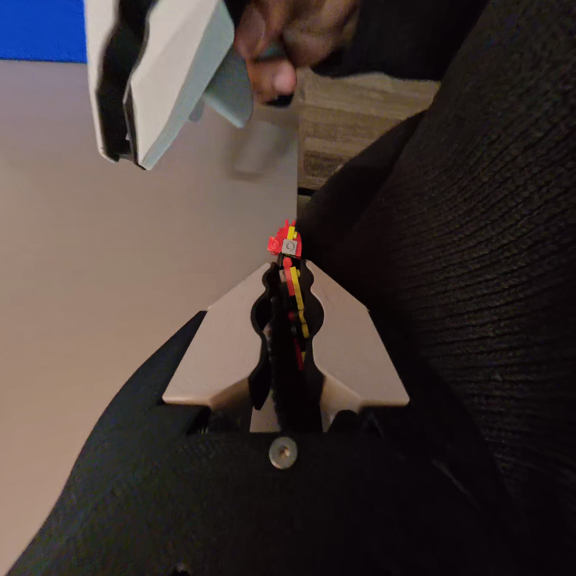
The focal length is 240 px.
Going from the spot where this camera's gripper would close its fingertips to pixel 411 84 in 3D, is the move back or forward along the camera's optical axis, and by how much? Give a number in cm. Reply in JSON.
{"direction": "forward", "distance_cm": 136.2}

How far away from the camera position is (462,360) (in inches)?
3.96

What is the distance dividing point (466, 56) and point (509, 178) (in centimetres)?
7.1

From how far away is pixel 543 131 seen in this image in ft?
0.260

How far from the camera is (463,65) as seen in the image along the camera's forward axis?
113mm

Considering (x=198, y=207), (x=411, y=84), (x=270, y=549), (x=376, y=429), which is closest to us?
(x=270, y=549)

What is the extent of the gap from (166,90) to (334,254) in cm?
12.5

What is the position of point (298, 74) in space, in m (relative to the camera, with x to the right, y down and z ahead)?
(0.063, -1.217, 1.380)

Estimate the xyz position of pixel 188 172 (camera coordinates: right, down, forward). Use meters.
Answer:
(-0.089, -0.103, 0.215)

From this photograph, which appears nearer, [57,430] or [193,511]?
[193,511]

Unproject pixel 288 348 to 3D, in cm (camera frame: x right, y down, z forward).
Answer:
(0.0, 4.2, 16.7)

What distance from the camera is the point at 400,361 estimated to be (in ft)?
0.245

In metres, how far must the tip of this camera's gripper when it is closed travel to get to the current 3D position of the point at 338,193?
0.081

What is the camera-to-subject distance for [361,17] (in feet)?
0.563

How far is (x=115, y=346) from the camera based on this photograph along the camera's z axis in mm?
160

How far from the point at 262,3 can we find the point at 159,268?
0.160m

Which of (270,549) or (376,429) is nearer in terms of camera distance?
(270,549)

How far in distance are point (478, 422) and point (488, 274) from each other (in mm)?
57

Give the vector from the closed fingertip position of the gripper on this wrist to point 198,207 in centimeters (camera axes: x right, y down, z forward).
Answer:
(-7.6, -5.4, 5.2)

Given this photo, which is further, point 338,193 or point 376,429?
point 338,193

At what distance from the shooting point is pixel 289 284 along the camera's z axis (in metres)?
0.137

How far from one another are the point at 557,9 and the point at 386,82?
192.4cm

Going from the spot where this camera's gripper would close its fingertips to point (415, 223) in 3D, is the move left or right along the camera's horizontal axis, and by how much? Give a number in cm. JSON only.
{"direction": "right", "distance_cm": 6.6}

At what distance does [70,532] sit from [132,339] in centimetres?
13.7

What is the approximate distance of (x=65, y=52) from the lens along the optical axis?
0.759 feet

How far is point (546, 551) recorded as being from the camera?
73mm

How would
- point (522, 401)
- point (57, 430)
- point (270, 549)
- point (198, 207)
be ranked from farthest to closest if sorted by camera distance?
point (198, 207), point (57, 430), point (522, 401), point (270, 549)
